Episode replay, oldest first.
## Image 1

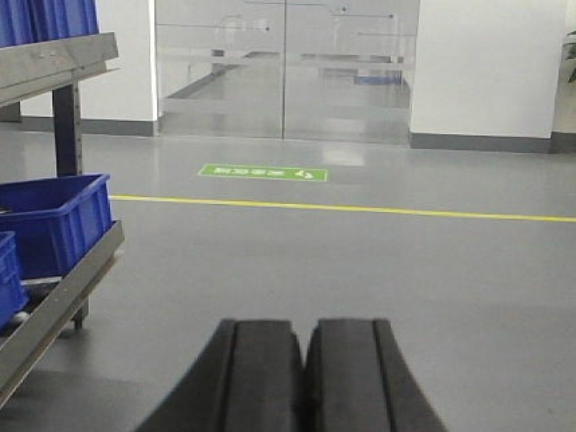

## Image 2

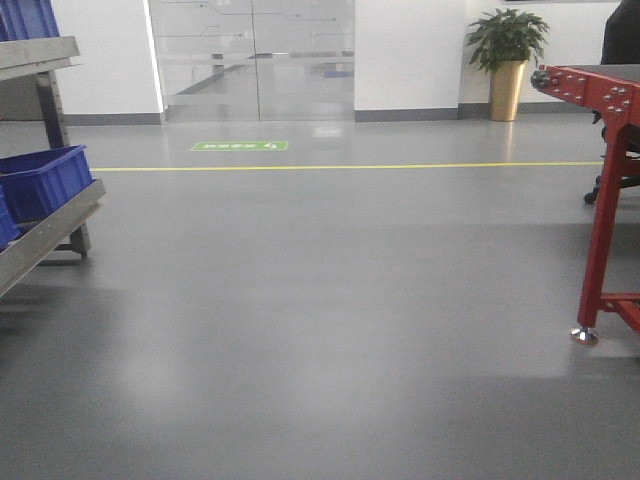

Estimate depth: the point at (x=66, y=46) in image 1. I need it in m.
1.44 meters.
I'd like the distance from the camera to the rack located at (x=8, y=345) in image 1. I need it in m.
Roughly 1.24 meters from the viewpoint.
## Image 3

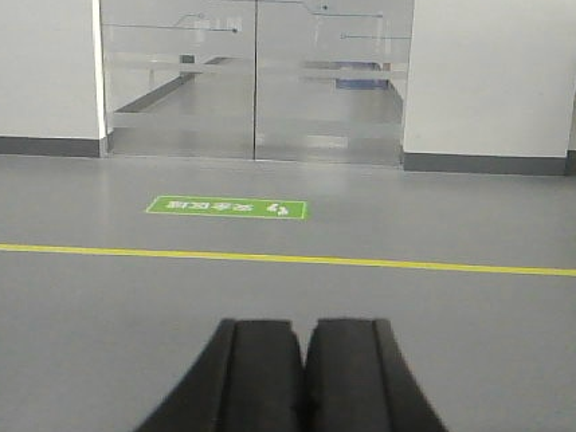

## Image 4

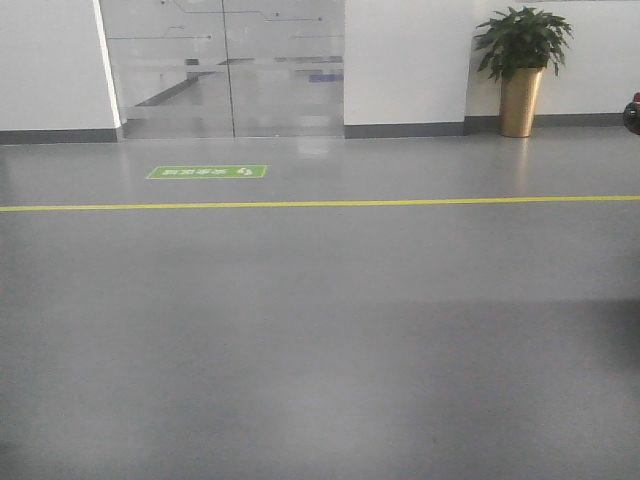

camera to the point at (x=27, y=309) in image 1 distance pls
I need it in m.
That's 1.47 meters.
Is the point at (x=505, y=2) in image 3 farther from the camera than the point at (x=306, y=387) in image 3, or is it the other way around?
The point at (x=505, y=2) in image 3, it's more distant.
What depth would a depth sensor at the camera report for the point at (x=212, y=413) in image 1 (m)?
The depth is 0.09 meters.
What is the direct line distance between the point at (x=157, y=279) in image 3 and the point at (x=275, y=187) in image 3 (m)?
About 1.22 meters apart.
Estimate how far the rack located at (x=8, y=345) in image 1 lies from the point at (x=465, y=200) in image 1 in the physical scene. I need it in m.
I'd say 2.58 meters.
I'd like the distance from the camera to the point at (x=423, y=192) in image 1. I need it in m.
Roughly 3.48 meters.
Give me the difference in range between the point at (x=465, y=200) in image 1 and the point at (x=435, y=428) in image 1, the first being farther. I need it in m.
Roughly 3.28 meters.
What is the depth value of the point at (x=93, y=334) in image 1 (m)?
Maybe 2.03 meters.
